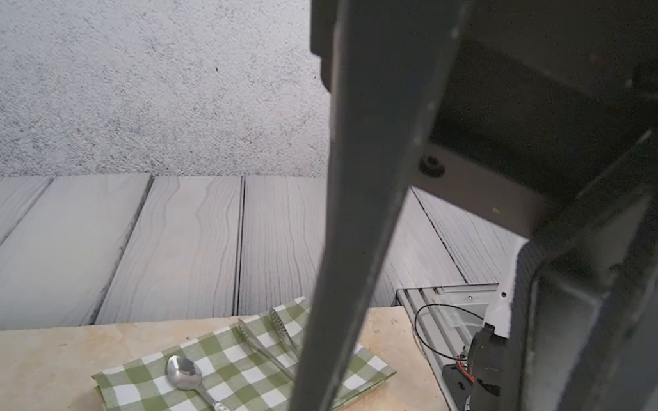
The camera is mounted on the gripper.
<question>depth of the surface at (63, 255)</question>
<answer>That's 68cm.</answer>
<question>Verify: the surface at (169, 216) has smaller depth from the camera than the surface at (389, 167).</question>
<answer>No</answer>
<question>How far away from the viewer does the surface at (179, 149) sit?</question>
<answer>Roughly 67cm.</answer>
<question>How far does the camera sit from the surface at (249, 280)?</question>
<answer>I'd estimate 74cm.</answer>
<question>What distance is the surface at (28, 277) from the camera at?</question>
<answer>About 68cm.</answer>
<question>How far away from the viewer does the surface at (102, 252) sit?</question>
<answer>The depth is 69cm.</answer>
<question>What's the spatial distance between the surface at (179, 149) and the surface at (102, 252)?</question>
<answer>About 19cm, straight-line.</answer>
